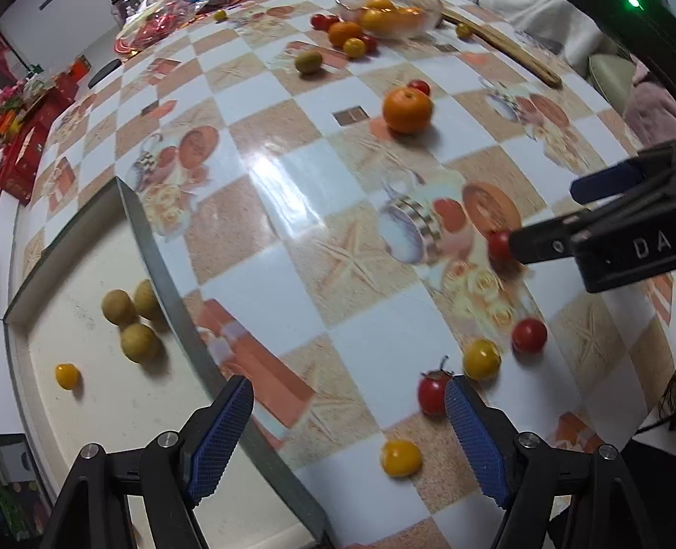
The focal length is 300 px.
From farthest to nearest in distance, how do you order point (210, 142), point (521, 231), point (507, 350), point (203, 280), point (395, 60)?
1. point (395, 60)
2. point (210, 142)
3. point (203, 280)
4. point (507, 350)
5. point (521, 231)

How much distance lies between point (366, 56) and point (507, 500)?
35.1 cm

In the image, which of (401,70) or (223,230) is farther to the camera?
(401,70)

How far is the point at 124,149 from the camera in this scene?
0.247 metres

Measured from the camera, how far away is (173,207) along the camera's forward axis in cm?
21.1

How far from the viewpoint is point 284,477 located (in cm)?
13.3

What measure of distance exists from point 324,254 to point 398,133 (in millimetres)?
117

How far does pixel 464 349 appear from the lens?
0.532 feet

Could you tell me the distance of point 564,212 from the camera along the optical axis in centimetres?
18.4

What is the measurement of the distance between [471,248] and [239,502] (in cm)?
22.1

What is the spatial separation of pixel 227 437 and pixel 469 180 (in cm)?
21.4

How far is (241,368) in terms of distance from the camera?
0.554ft

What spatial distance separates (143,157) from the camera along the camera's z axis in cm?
23.6

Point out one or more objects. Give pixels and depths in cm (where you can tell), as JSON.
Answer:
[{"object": "white tray", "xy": [21, 317]}, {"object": "yellow tomato", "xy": [67, 376]}, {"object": "red tomato", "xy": [432, 393], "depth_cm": 14.0}]

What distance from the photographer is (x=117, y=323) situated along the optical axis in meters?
0.165

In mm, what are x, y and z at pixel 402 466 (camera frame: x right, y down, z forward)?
(33, 100, 131)

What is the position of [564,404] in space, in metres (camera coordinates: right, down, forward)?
(0.149, 0.083, 0.142)

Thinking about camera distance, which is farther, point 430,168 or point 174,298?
point 430,168
